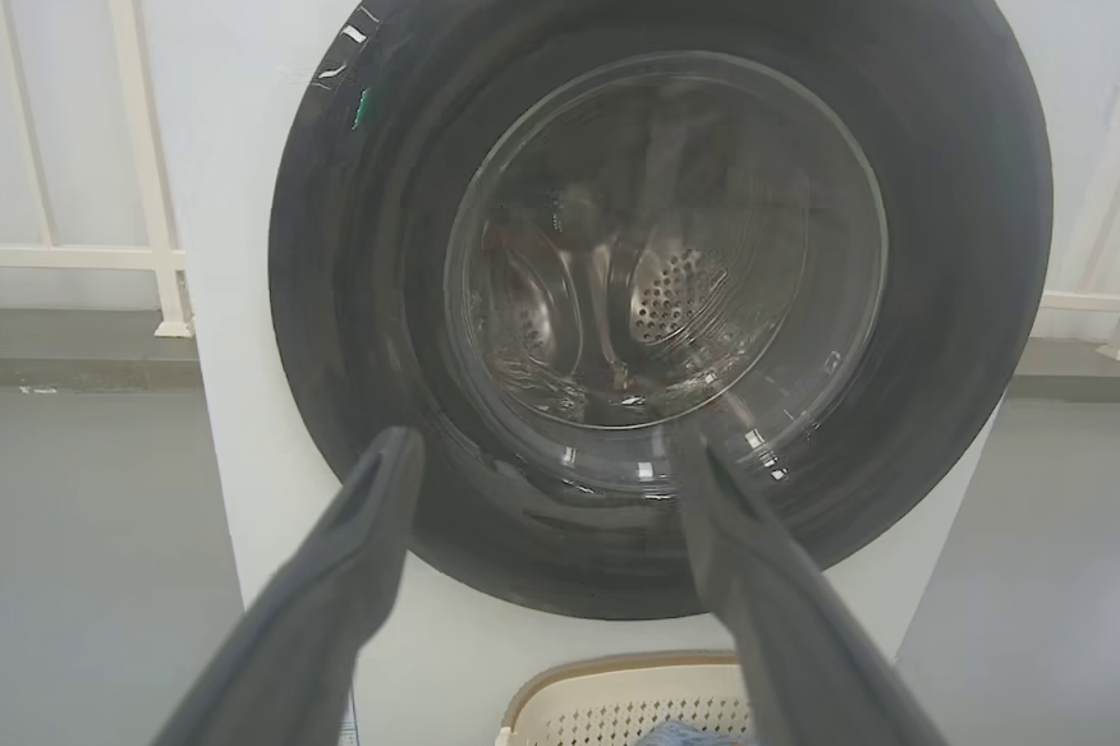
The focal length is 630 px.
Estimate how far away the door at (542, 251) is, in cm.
37.8
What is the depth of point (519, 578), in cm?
45.4
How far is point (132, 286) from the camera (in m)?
1.288
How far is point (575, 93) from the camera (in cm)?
36.0
